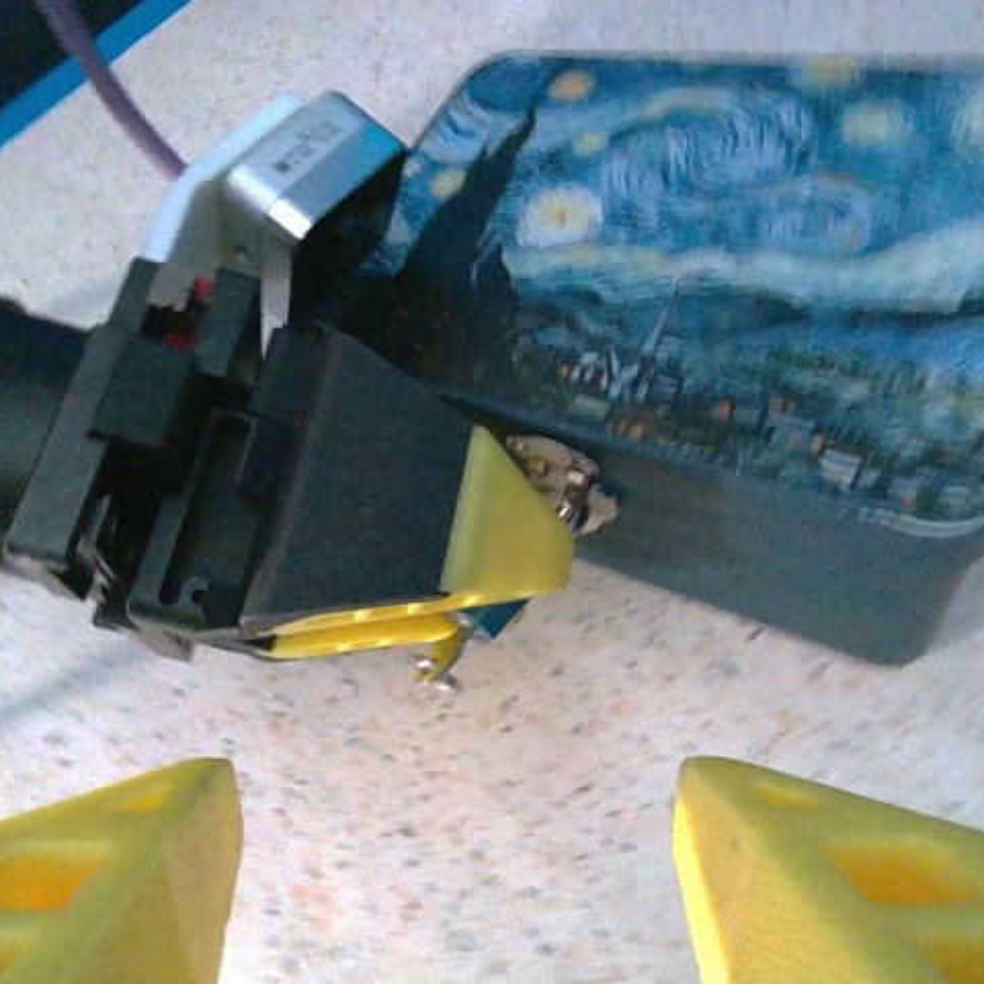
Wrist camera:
### In the picture, is moving to the printed case at pixel column 769, row 306 from the centre a move away from or towards the right edge? Answer in JSON.
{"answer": "towards"}

### Is less or more of the printed case at pixel column 769, row 306 found on the photo's right half than on its left half? Answer in JSON.
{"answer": "more"}

